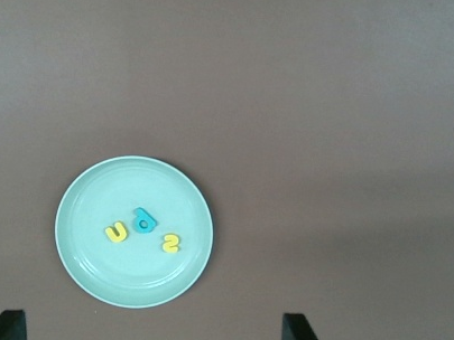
How far does the blue plate @ (132, 272) sit to either side of the jaws? Answer in centimetres. Round it. left by 6
How far forward must the end effector still travel before its fingertips come level with the blue plate @ (132, 272)? Answer in centimetres. Round it. 40
